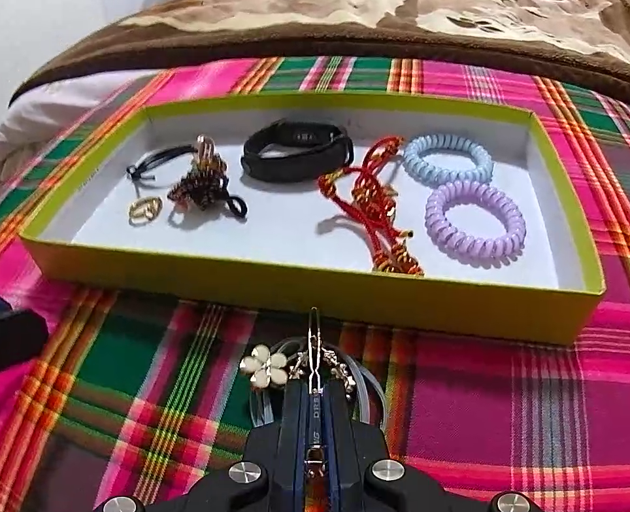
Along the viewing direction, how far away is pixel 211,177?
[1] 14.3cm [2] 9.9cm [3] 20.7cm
3
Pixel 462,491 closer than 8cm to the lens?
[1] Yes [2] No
2
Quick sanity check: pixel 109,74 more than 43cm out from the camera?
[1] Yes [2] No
1
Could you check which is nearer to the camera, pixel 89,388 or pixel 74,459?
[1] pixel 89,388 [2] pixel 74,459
2
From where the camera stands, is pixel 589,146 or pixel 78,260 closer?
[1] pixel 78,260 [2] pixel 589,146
1
